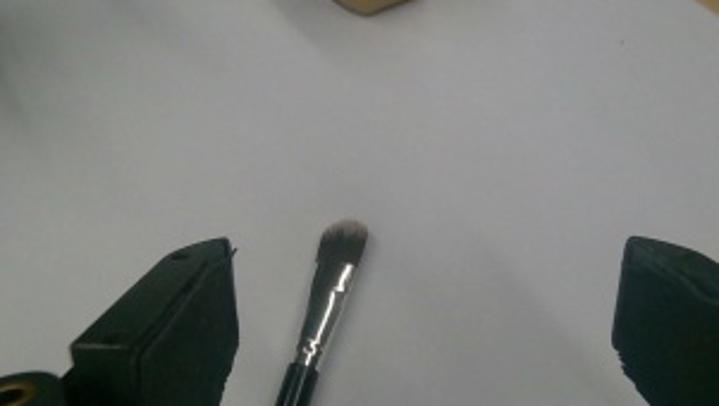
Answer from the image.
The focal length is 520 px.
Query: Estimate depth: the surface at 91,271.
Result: Close to 21.6 centimetres.
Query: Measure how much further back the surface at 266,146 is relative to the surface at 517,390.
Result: Depth difference is 6.3 centimetres.
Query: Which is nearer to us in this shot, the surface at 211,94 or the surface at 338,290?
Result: The surface at 338,290 is closest.
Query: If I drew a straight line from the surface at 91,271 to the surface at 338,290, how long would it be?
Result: roughly 10.2 centimetres
